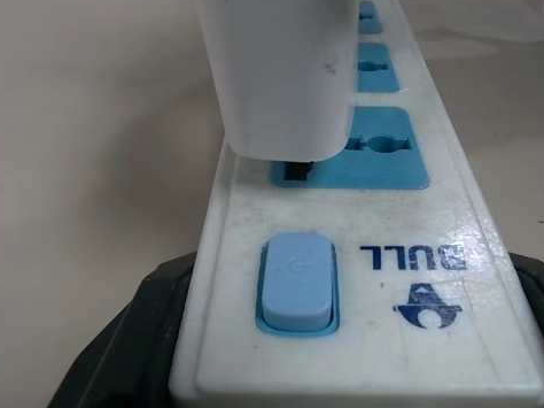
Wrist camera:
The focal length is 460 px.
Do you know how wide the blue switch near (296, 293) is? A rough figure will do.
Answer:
1 cm
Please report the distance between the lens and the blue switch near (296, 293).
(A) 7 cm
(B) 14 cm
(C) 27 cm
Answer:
A
